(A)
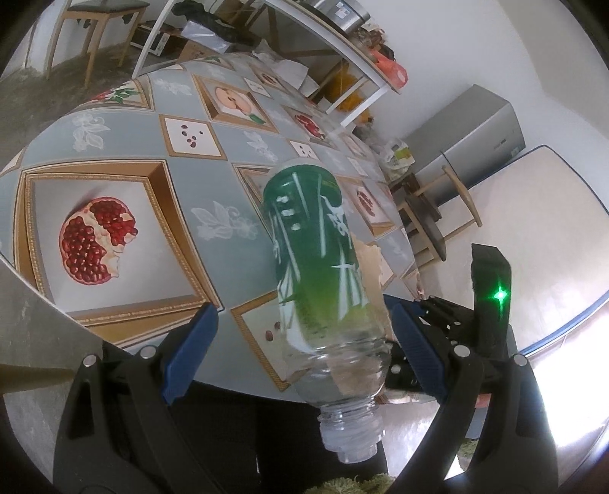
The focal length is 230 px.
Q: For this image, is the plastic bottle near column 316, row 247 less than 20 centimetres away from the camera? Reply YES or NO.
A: YES
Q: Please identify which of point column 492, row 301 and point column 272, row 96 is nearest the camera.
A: point column 492, row 301
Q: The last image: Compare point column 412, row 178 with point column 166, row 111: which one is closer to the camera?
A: point column 166, row 111
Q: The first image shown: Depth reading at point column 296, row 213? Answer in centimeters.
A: 16.3 centimetres
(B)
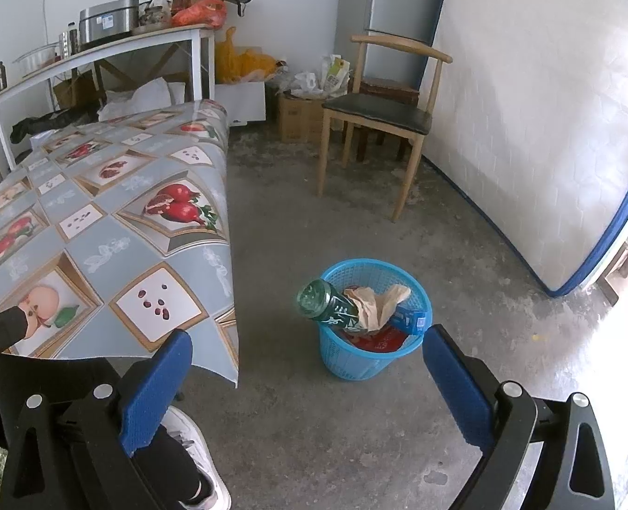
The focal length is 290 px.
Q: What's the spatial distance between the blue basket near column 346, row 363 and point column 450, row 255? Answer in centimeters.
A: 67.5 centimetres
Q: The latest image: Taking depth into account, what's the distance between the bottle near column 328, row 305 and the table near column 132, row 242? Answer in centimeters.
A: 30.0 centimetres
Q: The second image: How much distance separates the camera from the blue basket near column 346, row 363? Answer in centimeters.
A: 53.0 centimetres
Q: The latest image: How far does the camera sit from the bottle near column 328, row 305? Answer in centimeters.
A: 44.4 centimetres
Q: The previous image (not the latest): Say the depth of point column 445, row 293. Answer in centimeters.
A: 142.9 centimetres
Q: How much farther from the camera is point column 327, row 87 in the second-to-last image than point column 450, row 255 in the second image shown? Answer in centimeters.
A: 50.7 centimetres
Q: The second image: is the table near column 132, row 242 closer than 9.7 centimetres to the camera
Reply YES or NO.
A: NO
